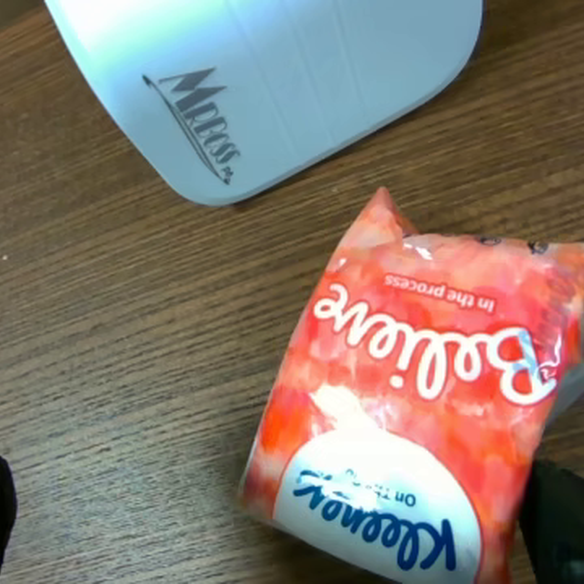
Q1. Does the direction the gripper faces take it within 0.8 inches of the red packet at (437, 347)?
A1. Nope

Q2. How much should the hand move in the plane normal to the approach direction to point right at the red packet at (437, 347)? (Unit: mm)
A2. 29 millimetres to the right, then 24 millimetres up

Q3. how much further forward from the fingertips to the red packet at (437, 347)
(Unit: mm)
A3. 7 millimetres

